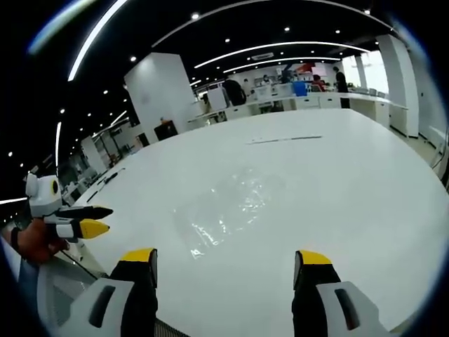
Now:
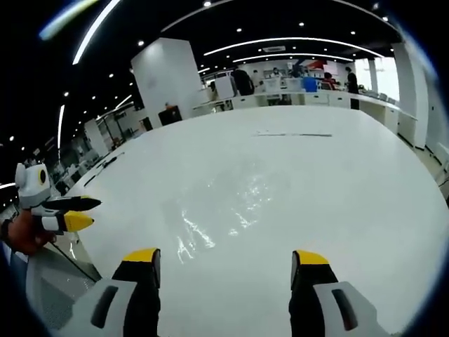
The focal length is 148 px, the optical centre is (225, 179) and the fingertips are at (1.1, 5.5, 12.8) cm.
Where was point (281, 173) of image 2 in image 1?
[277, 177]
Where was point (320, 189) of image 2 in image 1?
[314, 188]
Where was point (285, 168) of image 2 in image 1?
[280, 171]
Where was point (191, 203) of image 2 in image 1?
[195, 210]
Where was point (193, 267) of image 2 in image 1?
[199, 268]
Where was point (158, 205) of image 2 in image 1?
[163, 214]
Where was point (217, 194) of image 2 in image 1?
[219, 201]
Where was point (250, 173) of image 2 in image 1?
[247, 179]
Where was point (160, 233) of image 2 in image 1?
[167, 239]
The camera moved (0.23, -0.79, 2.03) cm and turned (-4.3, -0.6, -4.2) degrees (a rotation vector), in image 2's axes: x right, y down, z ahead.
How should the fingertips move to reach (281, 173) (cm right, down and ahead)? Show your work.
In image 1: (277, 177)
Lens distortion: small
Without the rotation = (277, 177) rotated by (4.3, 0.6, 4.2) degrees = (279, 170)
Shift in y = 170 - 173 = -3 px, too small to triangulate
Depth ≈ 29.9 cm
Right of the camera ≈ 12.0 cm
Down from the camera ≈ -1.3 cm
From the fingertips = (right, down, depth) - fingertips = (12.0, -1.3, 29.9) - (1.1, 5.5, 12.8) = (10.9, -6.8, 17.1) cm
Between the fingers? no
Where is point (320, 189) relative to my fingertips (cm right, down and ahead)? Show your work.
In image 1: (314, 188)
Lens distortion: too large to triangulate
Depth ≈ 23.1 cm
Right of the camera ≈ 17.4 cm
Down from the camera ≈ 1.9 cm
From the fingertips = (right, down, depth) - fingertips = (17.4, 1.9, 23.1) - (1.1, 5.5, 12.8) = (16.3, -3.6, 10.3) cm
Between the fingers? no
